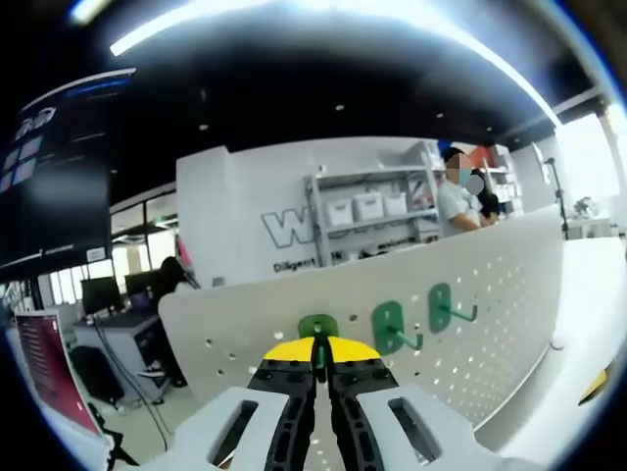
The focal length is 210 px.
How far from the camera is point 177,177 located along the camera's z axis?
2.277 meters

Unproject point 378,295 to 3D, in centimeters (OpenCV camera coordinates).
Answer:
(4.2, 3.8, 13.7)

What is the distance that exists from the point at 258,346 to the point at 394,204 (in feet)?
7.577

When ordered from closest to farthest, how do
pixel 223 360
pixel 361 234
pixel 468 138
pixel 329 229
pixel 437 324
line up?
1. pixel 223 360
2. pixel 437 324
3. pixel 329 229
4. pixel 361 234
5. pixel 468 138

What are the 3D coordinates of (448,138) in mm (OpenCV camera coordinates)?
(2294, -1780, 2819)

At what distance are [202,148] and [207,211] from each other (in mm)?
881

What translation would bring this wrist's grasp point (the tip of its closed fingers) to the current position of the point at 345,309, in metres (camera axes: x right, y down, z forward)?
(0.021, -0.004, 0.009)

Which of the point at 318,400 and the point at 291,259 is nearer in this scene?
the point at 318,400

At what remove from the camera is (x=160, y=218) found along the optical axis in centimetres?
270.6

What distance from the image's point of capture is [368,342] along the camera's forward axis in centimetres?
13.5

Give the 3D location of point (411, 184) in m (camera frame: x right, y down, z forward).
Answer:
(1.366, -0.801, 2.733)

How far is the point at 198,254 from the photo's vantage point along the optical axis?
88.06 inches

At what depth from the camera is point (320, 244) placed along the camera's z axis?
2508mm

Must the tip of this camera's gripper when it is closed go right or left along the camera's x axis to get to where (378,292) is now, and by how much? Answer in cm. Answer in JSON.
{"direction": "right", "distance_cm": 4.5}

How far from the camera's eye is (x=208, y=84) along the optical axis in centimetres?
138.1

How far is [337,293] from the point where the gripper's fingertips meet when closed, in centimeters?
2.3

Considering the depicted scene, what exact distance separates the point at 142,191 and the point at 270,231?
8.232 feet

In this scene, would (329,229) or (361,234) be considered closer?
(329,229)

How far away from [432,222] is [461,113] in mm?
1822

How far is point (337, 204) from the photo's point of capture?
2067mm

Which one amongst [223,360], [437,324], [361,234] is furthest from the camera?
[361,234]

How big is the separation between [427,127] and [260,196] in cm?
268.4

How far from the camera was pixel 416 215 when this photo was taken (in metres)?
2.265

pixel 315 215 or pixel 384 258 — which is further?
pixel 315 215

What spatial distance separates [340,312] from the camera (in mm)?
132

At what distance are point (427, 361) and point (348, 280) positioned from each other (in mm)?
113

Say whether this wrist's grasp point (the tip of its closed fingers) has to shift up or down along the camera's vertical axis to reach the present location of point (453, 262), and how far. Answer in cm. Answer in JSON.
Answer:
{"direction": "up", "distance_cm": 3.2}
